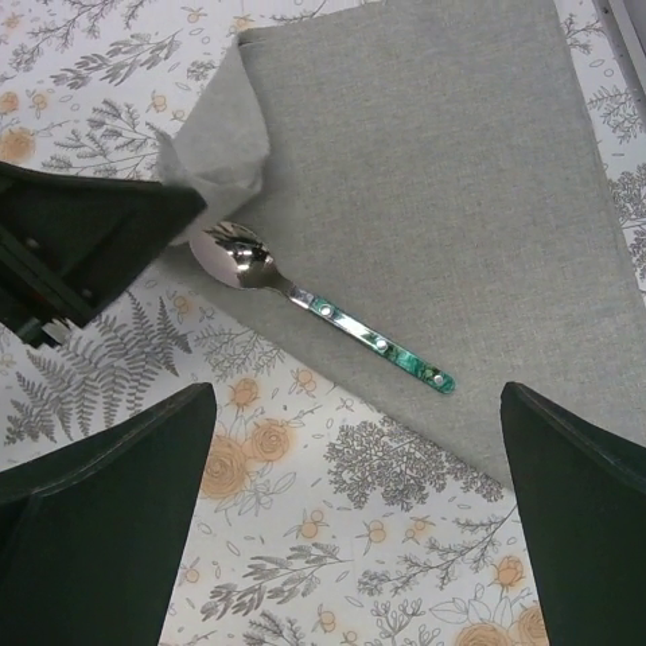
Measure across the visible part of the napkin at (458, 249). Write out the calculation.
Physical size ≈ 28.2 cm
Edges: (236, 317), (611, 203)
Size in the image = √((611 - 236)² + (317 - 203)²) = 392 px
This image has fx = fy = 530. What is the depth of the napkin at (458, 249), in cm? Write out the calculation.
Distance from the camera = focal length × physical size / size in the image = 530 × 28.2 / 392 = 38.1 cm
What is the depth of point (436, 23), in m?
0.402
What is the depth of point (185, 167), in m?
0.287
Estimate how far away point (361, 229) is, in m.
0.387
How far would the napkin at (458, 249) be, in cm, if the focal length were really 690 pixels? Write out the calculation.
Distance from the camera = focal length × physical size / size in the image = 690 × 28.2 / 392 = 49.6 cm
